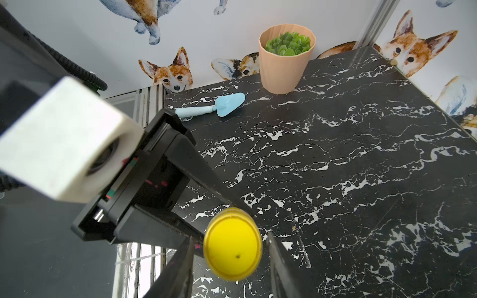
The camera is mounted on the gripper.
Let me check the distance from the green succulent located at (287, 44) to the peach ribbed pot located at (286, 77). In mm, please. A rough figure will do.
69 mm.
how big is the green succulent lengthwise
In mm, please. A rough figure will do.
104 mm.
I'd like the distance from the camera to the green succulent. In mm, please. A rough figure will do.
395 mm.
